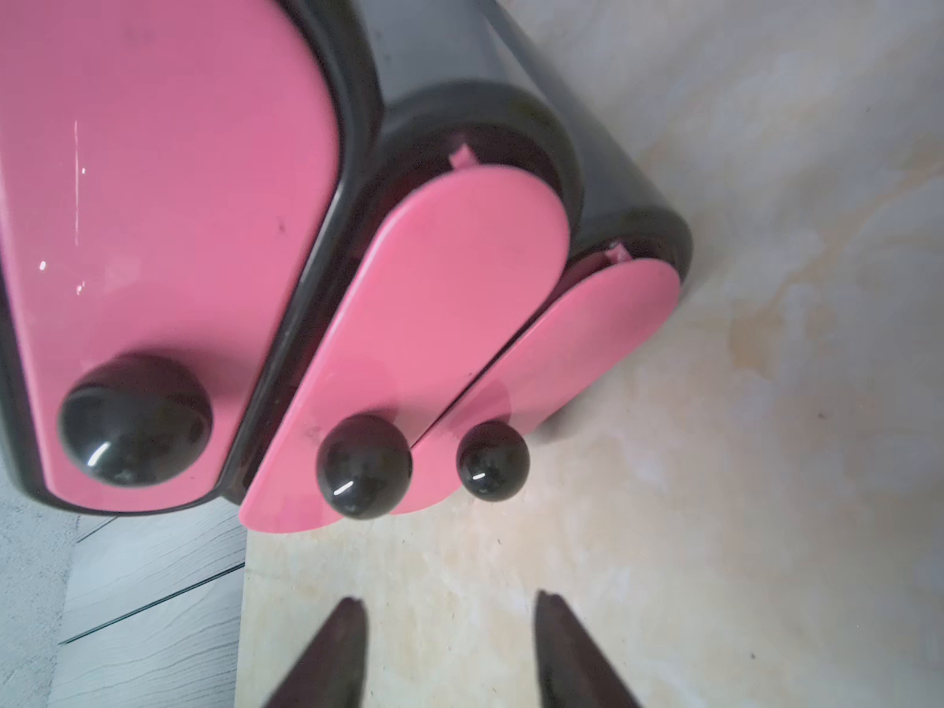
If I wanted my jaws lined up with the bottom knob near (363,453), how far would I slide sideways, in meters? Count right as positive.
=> -0.026
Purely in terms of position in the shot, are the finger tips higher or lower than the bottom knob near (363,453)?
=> lower
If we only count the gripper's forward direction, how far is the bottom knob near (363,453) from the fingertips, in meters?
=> 0.029
